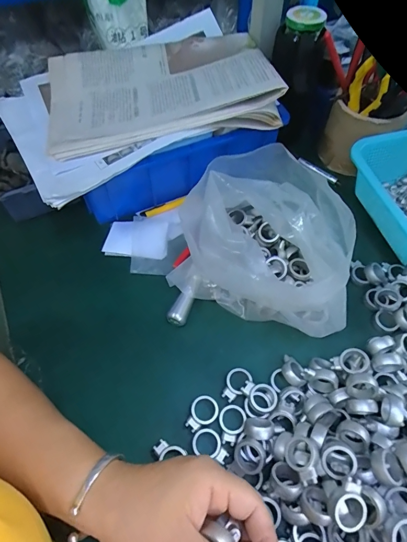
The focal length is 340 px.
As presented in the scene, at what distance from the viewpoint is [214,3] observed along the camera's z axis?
152.7cm

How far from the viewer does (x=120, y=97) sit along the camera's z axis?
1.384 feet

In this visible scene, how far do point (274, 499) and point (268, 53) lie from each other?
1.672 ft

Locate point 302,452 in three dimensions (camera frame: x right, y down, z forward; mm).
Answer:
(81, 151, 281)

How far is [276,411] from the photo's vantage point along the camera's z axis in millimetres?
309

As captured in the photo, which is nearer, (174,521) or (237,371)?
(174,521)

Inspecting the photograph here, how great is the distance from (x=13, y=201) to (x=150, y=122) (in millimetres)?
196

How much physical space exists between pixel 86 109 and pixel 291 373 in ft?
1.27

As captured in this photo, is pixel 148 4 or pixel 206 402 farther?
pixel 148 4

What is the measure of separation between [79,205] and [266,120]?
0.874 feet

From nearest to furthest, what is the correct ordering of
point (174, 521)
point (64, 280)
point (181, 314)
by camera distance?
point (174, 521) → point (181, 314) → point (64, 280)

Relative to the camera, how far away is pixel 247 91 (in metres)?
0.38

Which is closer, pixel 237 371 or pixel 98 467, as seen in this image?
pixel 98 467

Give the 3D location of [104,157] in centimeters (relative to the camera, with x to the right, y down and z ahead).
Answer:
(-11.0, -12.5, 37.6)

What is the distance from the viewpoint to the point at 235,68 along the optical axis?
414 millimetres

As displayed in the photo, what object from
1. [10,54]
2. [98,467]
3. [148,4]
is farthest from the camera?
[10,54]

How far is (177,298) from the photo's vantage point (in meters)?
0.38

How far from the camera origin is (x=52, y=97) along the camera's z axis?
43.0 centimetres

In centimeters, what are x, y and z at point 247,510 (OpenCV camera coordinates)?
(2.8, 15.1, 21.4)

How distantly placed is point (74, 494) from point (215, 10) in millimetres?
1856

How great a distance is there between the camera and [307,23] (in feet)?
1.32

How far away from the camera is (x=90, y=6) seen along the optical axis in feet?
3.67

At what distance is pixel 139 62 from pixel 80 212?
213 millimetres
